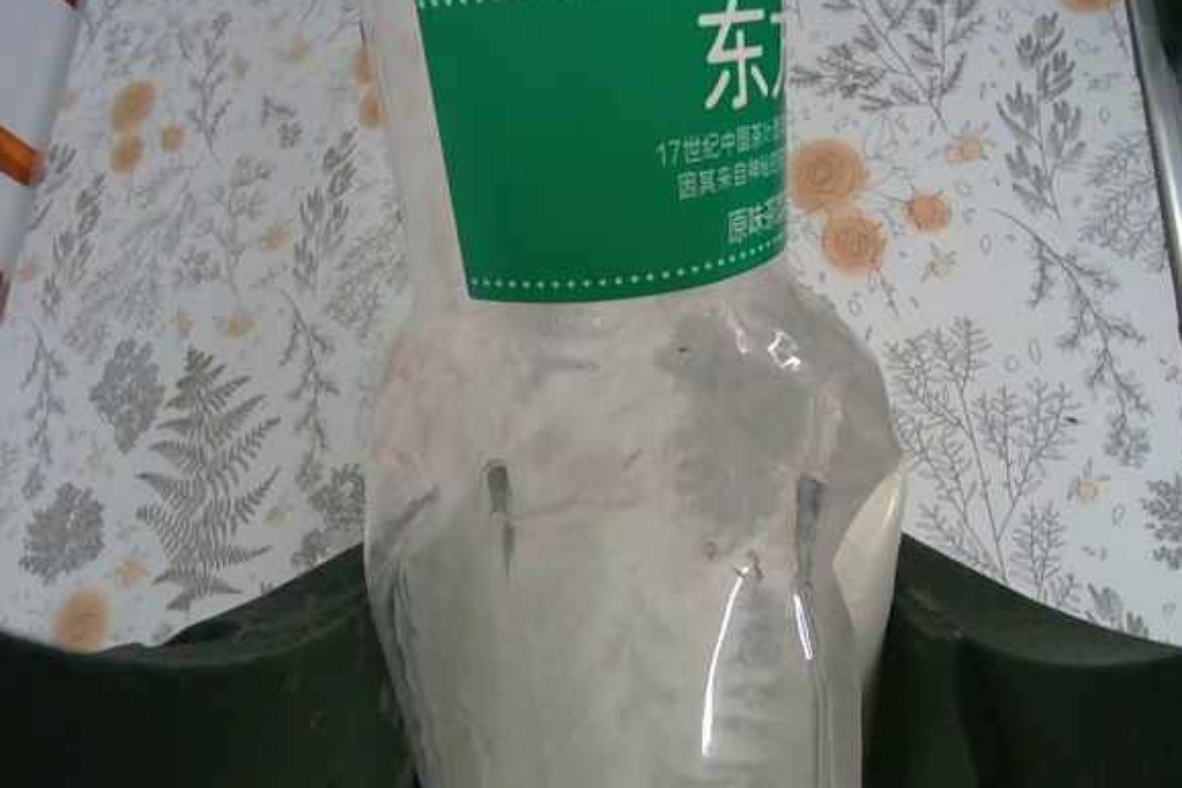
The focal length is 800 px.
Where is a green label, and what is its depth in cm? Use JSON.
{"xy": [609, 86], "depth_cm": 6.3}
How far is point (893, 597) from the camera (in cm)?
8.6
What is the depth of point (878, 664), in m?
0.09
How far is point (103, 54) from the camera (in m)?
0.59
